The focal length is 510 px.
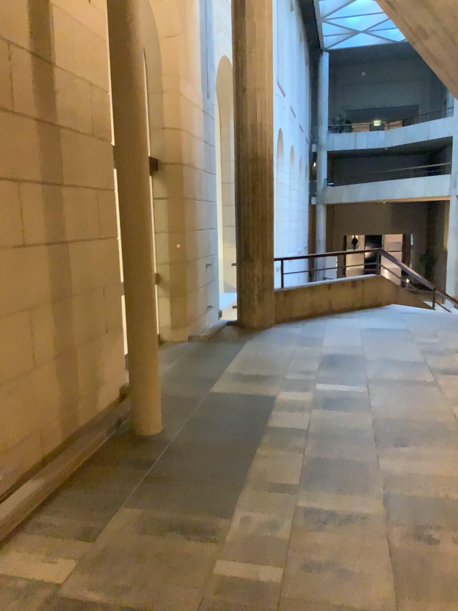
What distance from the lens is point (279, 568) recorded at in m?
2.19

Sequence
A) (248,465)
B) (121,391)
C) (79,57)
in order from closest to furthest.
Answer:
1. (248,465)
2. (79,57)
3. (121,391)

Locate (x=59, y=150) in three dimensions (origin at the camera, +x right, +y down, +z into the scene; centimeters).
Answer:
(-113, -100, 342)

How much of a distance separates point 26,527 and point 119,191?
6.78 feet

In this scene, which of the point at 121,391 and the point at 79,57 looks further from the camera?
the point at 121,391

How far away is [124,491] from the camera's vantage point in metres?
2.83

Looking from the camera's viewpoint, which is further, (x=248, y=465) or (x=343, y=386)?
(x=343, y=386)

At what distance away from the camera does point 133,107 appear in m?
3.27

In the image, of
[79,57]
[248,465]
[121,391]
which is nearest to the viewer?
[248,465]

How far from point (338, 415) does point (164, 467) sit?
4.70 ft

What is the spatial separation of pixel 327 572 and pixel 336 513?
0.45 m

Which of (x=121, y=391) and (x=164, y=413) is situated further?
(x=121, y=391)

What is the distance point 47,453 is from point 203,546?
4.72 feet

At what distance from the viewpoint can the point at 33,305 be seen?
10.3 ft

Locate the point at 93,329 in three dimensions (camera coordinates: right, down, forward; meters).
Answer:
(-1.04, 0.24, 3.94)

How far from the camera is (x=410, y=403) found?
404 cm

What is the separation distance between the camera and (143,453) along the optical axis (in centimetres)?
330

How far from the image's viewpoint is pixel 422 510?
260cm

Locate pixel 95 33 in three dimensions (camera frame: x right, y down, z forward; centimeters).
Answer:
(-99, -198, 381)

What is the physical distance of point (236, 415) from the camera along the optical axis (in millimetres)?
3900

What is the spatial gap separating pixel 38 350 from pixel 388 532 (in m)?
2.25

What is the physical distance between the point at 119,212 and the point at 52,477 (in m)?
1.70

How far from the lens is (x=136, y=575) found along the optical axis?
2168 millimetres
